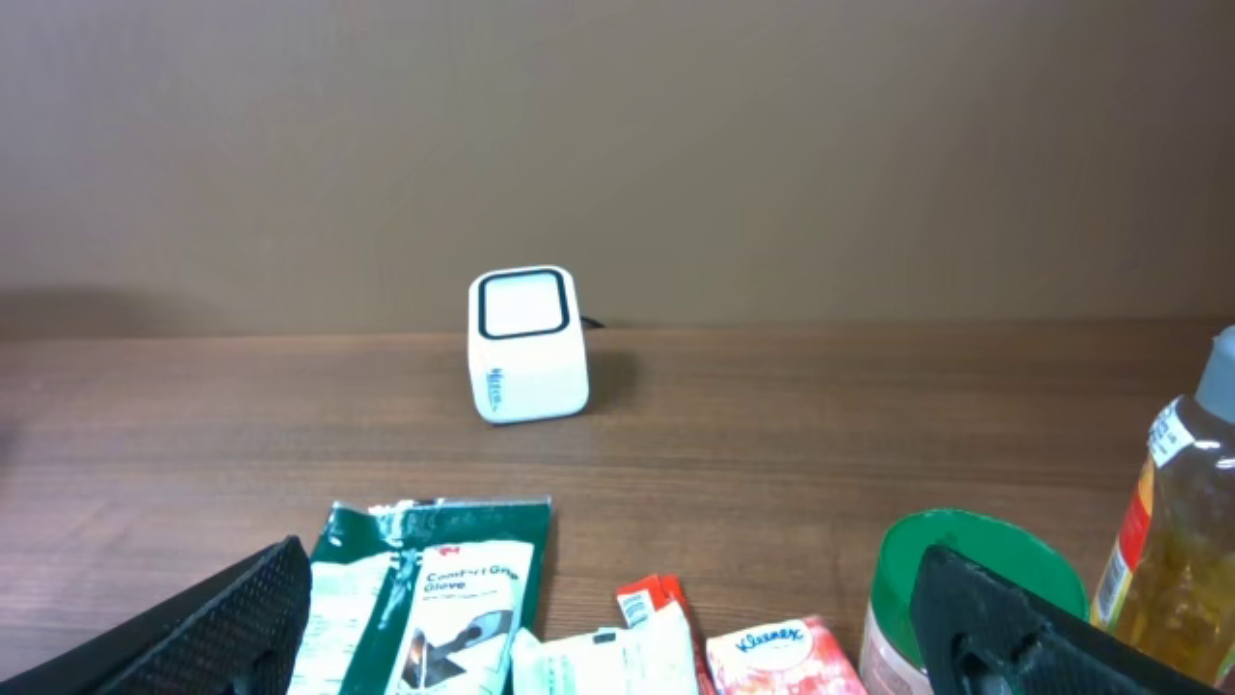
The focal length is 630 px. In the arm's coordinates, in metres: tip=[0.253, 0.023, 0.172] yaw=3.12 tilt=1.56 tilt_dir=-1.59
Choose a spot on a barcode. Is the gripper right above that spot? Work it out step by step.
Barcode: at (631, 601)
Where the gripper would land: below the image
Gap right in the image ≈ -0.001 m
Gap up in the image ≈ 0.160 m
Image right, in the arm's axes = (cos(yaw), sin(yaw)) = (cos(3.12), sin(3.12)) = (-1.000, 0.022)
Image up, in the arm's axes = (-sin(yaw), cos(yaw)) = (-0.022, -1.000)
Move = gap right * image right + gap up * image up = -0.001 * (-1.000, 0.022) + 0.160 * (-0.022, -1.000) = (-0.003, -0.160) m
Target = tip + move = (0.253, 0.023) + (-0.003, -0.160) = (0.250, -0.137) m
Distance to move = sqrt((-0.003)^2 + (-0.160)^2) = 0.160 m
Lined up (within 0.02 m)? 0.160 >= 0.02, so no
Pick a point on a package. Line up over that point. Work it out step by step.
Package: at (782, 657)
Where the gripper would land: below the image
Gap right in the image ≈ 0.061 m
Gap up in the image ≈ 0.106 m
Image right, in the arm's axes = (cos(yaw), sin(yaw)) = (cos(3.12), sin(3.12)) = (-1.000, 0.022)
Image up, in the arm's axes = (-sin(yaw), cos(yaw)) = (-0.022, -1.000)
Move = gap right * image right + gap up * image up = 0.061 * (-1.000, 0.022) + 0.106 * (-0.022, -1.000) = (-0.063, -0.105) m
Target = tip + move = (0.253, 0.023) + (-0.063, -0.105) = (0.190, -0.082) m
Distance to move = sqrt((-0.063)^2 + (-0.105)^2) = 0.122 m
Lined up to begin with (within 0.02 m)? 0.122 >= 0.02, so no
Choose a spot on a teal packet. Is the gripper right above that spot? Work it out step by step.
Teal packet: at (427, 566)
Where the gripper would land: below the image
Gap right in the image ≈ -0.112 m
Gap up in the image ≈ 0.185 m
Image right, in the arm's axes = (cos(yaw), sin(yaw)) = (cos(3.12), sin(3.12)) = (-1.000, 0.022)
Image up, in the arm's axes = (-sin(yaw), cos(yaw)) = (-0.022, -1.000)
Move = gap right * image right + gap up * image up = -0.112 * (-1.000, 0.022) + 0.185 * (-0.022, -1.000) = (0.108, -0.187) m
Target = tip + move = (0.253, 0.023) + (0.108, -0.187) = (0.361, -0.164) m
Distance to move = sqrt(0.108^2 + (-0.187)^2) = 0.216 m
Lined up (within 0.02 m)? 0.216 >= 0.02, so no
